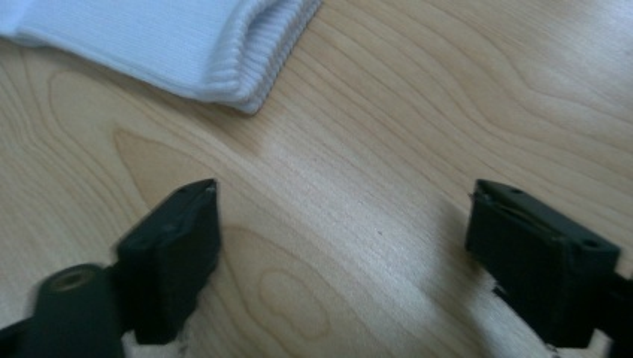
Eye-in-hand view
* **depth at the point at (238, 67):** 0.113 m.
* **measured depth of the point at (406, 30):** 0.140 m.
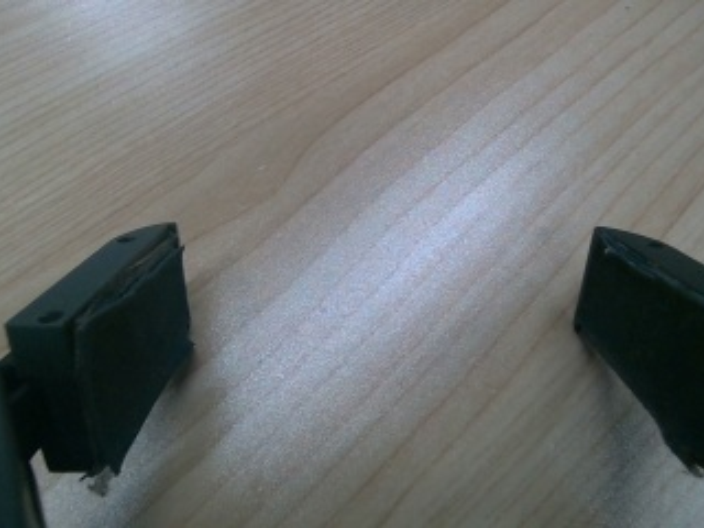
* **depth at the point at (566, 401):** 0.097 m.
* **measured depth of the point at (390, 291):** 0.105 m.
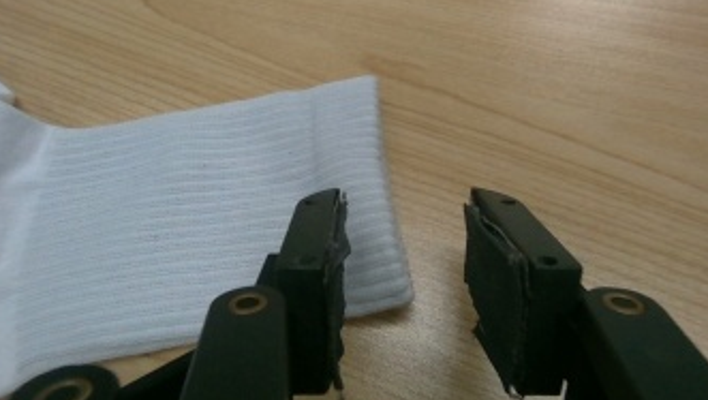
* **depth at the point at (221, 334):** 0.063 m.
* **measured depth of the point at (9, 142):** 0.154 m.
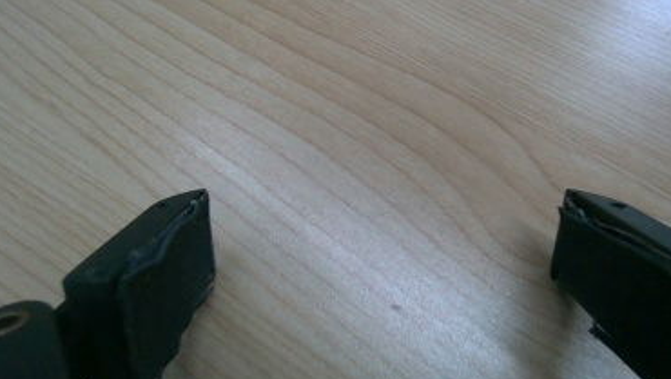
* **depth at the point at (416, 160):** 0.115 m.
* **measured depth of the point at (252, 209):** 0.109 m.
